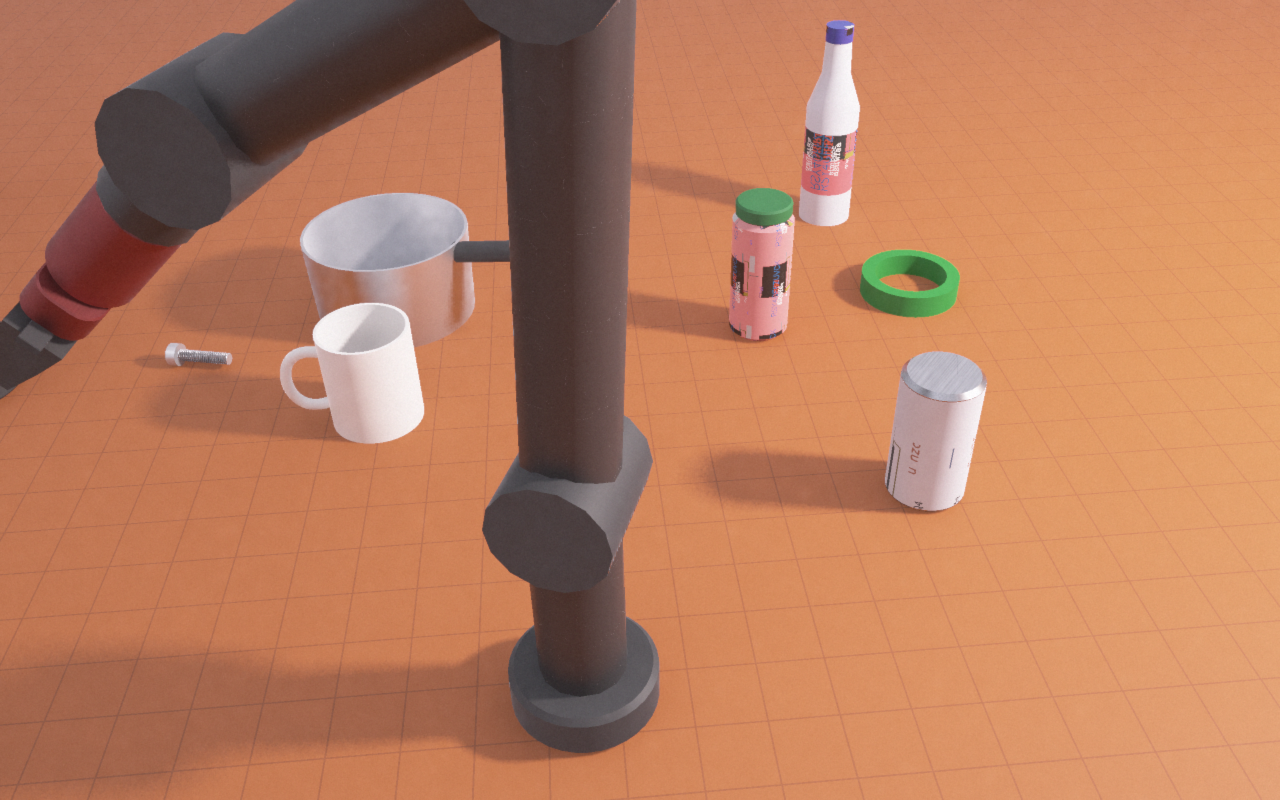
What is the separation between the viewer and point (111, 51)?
73.49 inches

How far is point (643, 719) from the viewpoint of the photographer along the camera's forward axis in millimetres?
740

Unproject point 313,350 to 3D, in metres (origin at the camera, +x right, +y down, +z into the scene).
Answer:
(-0.290, -0.044, 0.975)

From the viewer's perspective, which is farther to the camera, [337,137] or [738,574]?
[337,137]

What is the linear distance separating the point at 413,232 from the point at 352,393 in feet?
1.022

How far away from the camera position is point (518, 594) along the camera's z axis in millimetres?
850

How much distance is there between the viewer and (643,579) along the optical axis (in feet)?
2.821

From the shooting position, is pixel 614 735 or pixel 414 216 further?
pixel 414 216

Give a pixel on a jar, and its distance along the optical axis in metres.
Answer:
[761,263], 1.062 metres

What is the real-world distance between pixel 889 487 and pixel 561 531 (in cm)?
39.9

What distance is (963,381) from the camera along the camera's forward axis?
0.855 metres

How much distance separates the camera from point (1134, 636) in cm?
80.4

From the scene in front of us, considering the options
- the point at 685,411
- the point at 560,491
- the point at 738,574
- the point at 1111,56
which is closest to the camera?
the point at 560,491

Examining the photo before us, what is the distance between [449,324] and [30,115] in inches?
37.19

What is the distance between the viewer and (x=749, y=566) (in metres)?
0.869

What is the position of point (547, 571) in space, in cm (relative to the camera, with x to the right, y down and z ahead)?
(-5.4, 10.0, 64.2)

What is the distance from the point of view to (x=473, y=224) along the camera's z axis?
52.73 inches

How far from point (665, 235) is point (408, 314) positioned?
35.2cm
